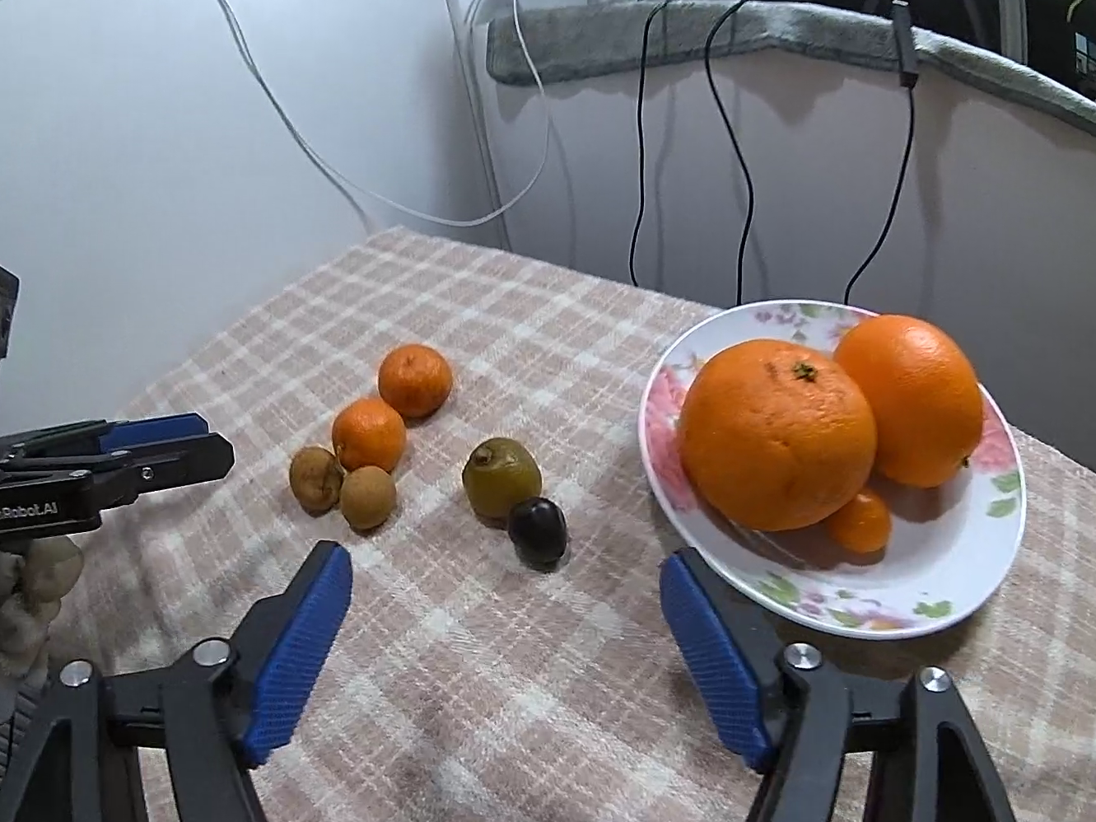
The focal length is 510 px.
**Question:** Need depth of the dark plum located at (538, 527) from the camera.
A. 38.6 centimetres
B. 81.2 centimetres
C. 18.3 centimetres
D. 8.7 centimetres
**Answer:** C

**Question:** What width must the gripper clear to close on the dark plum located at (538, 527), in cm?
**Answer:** 2.1 centimetres

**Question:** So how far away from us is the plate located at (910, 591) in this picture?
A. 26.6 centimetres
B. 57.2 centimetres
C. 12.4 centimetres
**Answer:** C

